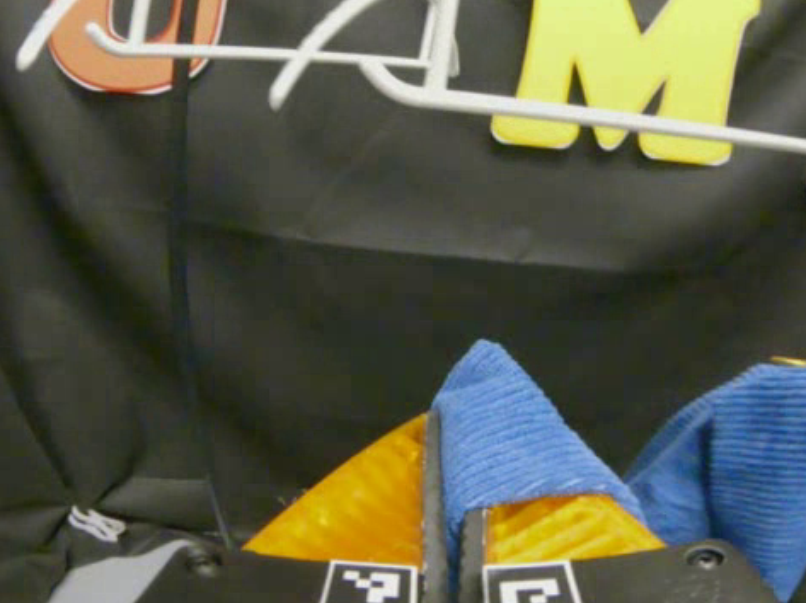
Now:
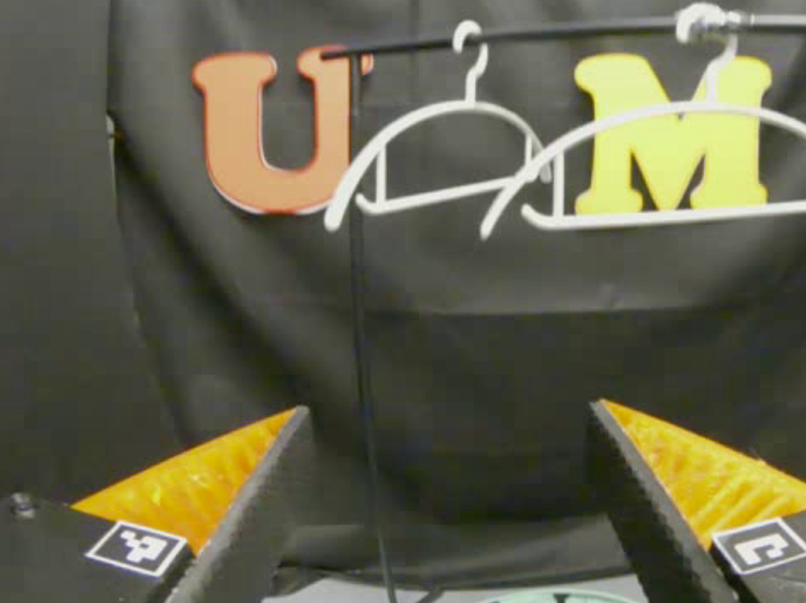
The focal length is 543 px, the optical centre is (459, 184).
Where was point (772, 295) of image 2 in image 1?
[713, 266]
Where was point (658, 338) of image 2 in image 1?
[571, 302]
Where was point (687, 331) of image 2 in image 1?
[607, 297]
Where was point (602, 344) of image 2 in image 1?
[503, 303]
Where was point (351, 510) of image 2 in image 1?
[196, 462]
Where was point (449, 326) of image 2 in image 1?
[310, 261]
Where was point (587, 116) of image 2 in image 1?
[522, 14]
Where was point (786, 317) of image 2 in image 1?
[724, 294]
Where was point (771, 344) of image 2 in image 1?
[702, 324]
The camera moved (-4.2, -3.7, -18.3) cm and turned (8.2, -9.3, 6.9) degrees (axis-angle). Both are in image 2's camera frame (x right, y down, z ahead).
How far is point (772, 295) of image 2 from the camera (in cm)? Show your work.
Match in image 1: (713, 266)
Lens distortion: too large to triangulate
Estimated depth ~ 81.2 cm
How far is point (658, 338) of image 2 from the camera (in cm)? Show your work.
Match in image 1: (571, 302)
Lens distortion: too large to triangulate
Estimated depth ~ 81.7 cm
